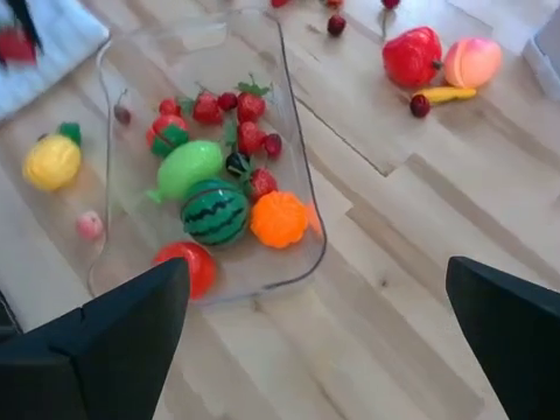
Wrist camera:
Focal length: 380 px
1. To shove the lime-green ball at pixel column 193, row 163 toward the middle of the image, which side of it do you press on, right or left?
left
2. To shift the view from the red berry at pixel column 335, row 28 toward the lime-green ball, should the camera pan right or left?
left
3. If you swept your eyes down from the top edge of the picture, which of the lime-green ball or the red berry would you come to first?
the red berry
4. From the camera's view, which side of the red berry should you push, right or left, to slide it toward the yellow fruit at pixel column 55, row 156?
right
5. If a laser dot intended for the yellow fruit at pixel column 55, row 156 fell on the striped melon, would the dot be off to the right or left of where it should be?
right
